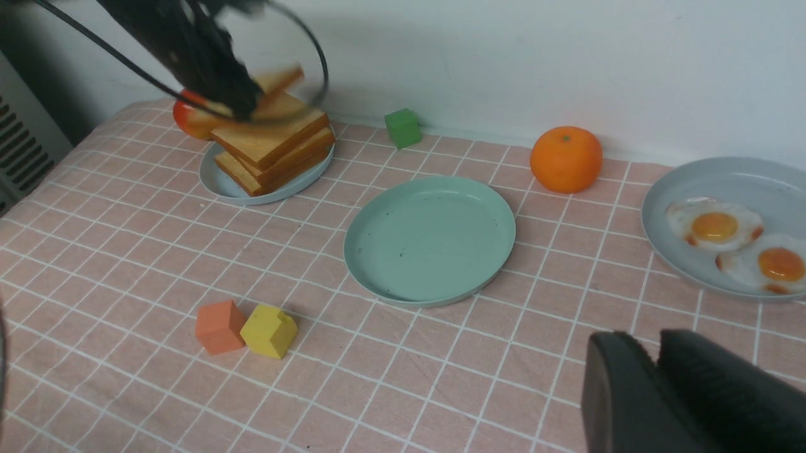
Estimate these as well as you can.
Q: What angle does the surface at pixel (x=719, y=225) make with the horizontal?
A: Roughly 5°
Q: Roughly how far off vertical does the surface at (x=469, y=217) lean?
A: Roughly 89°
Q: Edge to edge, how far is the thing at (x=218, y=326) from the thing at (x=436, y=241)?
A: Roughly 12 cm
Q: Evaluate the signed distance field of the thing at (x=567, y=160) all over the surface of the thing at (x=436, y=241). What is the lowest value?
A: Roughly 4 cm
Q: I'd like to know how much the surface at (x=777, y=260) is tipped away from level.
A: Roughly 1°
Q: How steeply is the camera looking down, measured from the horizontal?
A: Roughly 43°
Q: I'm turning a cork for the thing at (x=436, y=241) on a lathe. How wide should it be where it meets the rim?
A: Roughly 17 cm
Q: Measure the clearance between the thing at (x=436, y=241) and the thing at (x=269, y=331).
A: Roughly 8 cm
